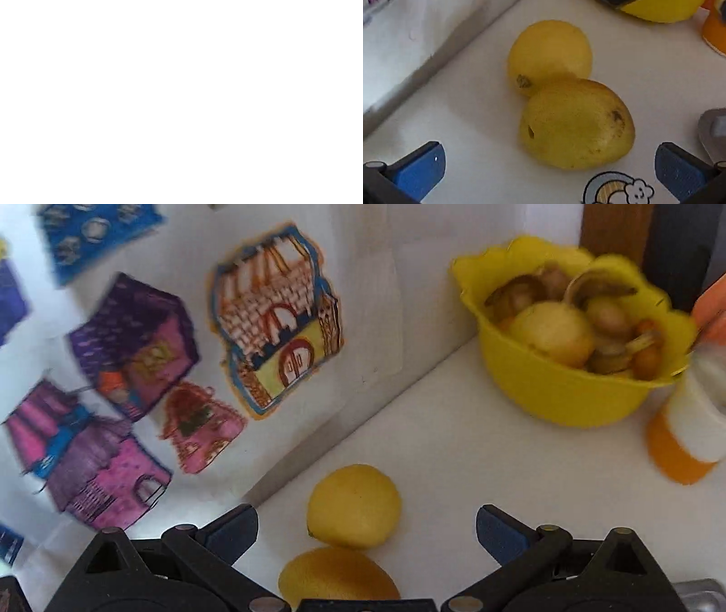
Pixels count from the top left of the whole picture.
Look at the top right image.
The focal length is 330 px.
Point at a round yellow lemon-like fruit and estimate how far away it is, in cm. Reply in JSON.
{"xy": [550, 56], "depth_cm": 19.2}
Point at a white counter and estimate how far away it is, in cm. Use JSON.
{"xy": [467, 113], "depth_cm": 19.1}
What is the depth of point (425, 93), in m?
0.188
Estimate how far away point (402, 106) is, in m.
0.173
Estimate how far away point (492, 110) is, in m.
0.200
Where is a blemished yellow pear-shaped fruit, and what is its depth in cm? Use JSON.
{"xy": [577, 124], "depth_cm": 15.7}
